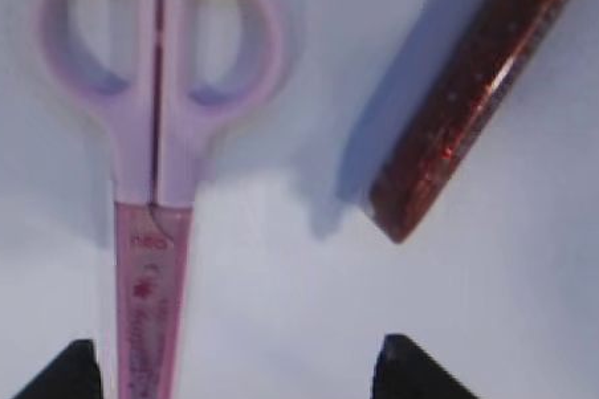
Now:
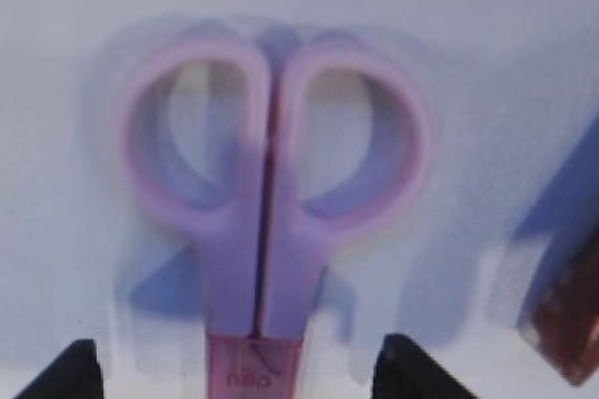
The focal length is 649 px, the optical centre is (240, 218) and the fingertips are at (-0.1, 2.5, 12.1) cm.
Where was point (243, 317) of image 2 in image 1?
[143, 188]
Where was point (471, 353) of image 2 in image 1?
[322, 225]
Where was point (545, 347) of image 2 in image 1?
[378, 218]
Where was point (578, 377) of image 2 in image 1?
[400, 235]
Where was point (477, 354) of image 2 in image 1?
[329, 228]
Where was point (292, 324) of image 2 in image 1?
[182, 195]
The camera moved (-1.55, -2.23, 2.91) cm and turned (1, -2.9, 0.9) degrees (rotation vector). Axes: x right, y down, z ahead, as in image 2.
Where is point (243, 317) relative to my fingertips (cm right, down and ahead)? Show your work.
Match in image 1: (143, 188)
Lens distortion: small
With the camera's turn undone = (143, 188) rotated by (-1, 2.9, -0.9) degrees = (176, 201)
Parallax in y = 201 - 317 = -116 px
Pixels from centre = 201 - 218 = -17 px
Depth = (focal length * move down - pixels from centre * move ahead) / parallax = (649 * (-2.23) - (-17) * 2.91) / (-116) = (-1447.27 - (-49.47)) / (-116) = -1397.8 / (-116) = 12.0 cm
Right of the camera = (x - centre x) * depth / focal length = (243 - 240) * 12.0 / 649 = 0.1 cm
Down from the camera = (y - centre y) * depth / focal length = (317 - 218) * 12.0 / 649 = 1.8 cm
Offset = (right, down, depth) - fingertips = (0.1, 1.8, 12.0) - (-0.1, 2.5, 12.1) = (0.2, -0.7, -0.1) cm
Between the fingers? yes
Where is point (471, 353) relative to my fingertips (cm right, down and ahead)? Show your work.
Match in image 1: (322, 225)
Lens distortion: small
With the camera's turn undone = (322, 225) rotated by (-1, 2.9, -0.9) degrees = (356, 235)
Parallax in y = 235 - 353 = -118 px
Pixels from centre = 235 - 218 = 17 px
Depth = (focal length * move down - pixels from centre * move ahead) / parallax = (649 * (-2.23) - 17 * 2.91) / (-118) = (-1447.27 - 49.47) / (-118) = -1496.74 / (-118) = 12.7 cm
Right of the camera = (x - centre x) * depth / focal length = (471 - 240) * 12.7 / 649 = 4.5 cm
Down from the camera = (y - centre y) * depth / focal length = (353 - 218) * 12.7 / 649 = 2.6 cm
Offset = (right, down, depth) - fingertips = (4.5, 2.6, 12.7) - (-0.1, 2.5, 12.1) = (4.6, 0.1, 0.6) cm
Between the fingers? maybe
